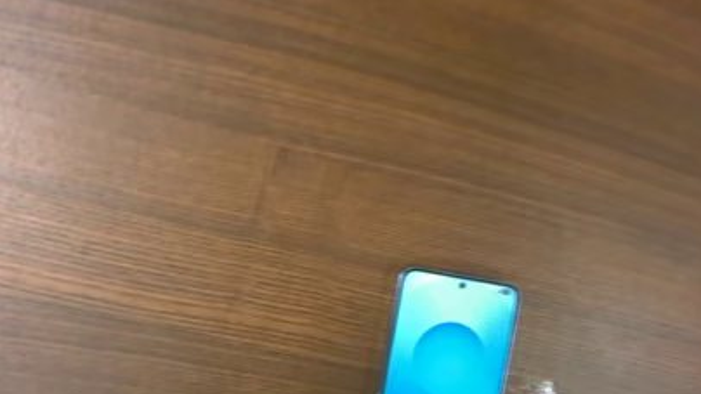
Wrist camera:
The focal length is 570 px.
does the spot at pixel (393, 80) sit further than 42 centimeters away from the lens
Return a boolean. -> false
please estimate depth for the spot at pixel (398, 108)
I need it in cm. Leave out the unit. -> 31
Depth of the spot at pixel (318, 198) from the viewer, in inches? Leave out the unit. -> 12
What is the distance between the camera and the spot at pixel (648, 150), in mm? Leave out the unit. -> 342
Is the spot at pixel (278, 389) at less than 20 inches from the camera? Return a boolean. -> true
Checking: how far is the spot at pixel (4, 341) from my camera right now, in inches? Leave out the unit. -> 10
